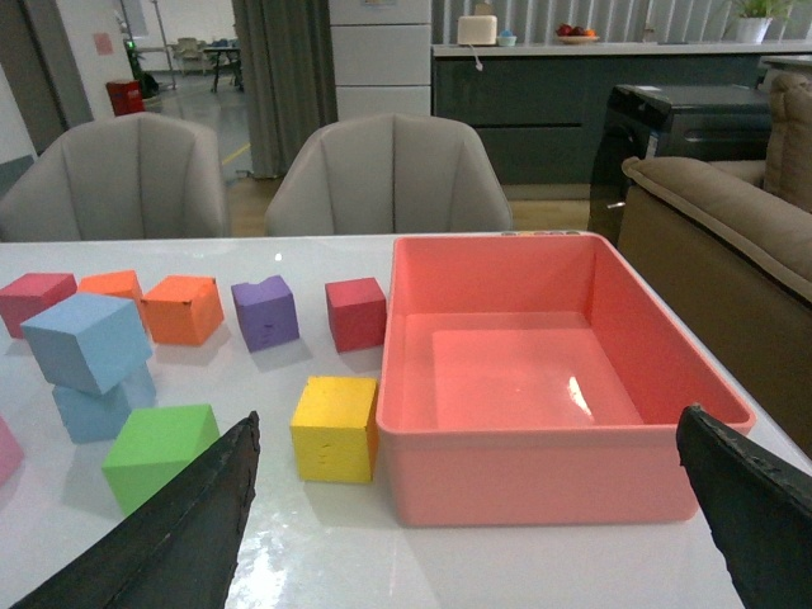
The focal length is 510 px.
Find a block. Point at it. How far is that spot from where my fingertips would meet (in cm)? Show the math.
Where the fingertips would meet: pixel (446, 424), depth ≈ 10.0 cm
Block: pixel (334, 430), depth ≈ 38.1 cm
Ahead = object depth - fingertip depth = 38.1 - 10.0 = 28.1 cm
Right of the fingertips ≈ -6.2 cm
Down from the fingertips ≈ 6.8 cm
Total distance = √(ahead² + right² + down²) = √(28.1² + (-6.2)² + 6.8²) = 29.6 cm
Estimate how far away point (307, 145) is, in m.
1.029
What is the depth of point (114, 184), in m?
1.053
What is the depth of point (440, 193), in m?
1.039
